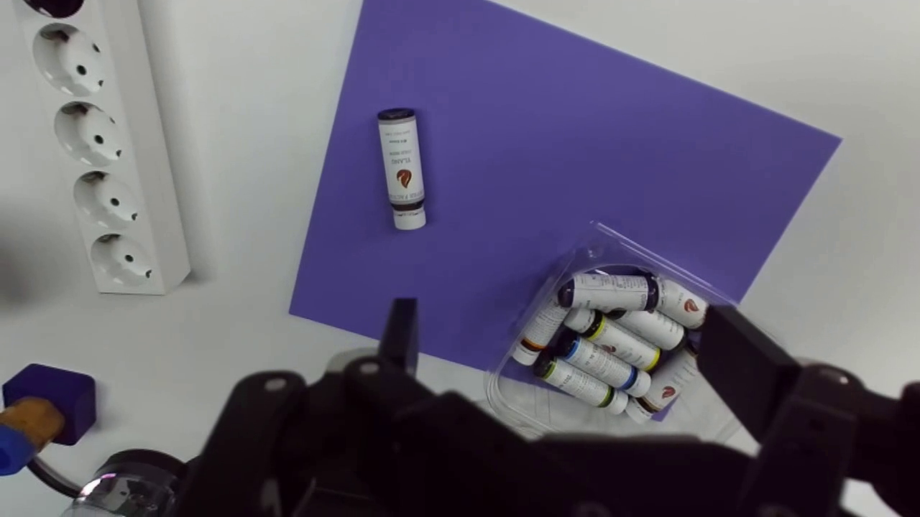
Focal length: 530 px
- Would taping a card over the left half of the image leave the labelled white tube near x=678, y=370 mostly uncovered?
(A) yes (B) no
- (A)
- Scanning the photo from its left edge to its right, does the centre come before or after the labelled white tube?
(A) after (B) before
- (B)
